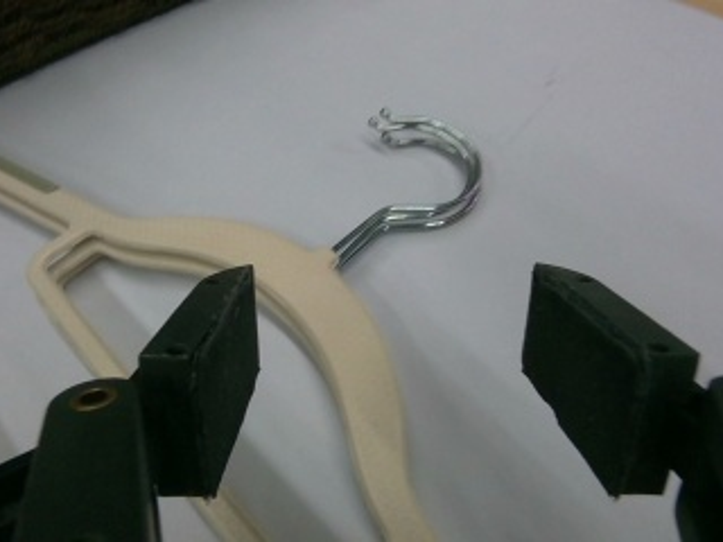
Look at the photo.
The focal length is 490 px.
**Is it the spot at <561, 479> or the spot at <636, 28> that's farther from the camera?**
the spot at <636, 28>

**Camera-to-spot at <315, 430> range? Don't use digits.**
fourteen centimetres

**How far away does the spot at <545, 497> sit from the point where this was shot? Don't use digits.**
thirteen centimetres

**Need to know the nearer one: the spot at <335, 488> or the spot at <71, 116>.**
the spot at <335, 488>

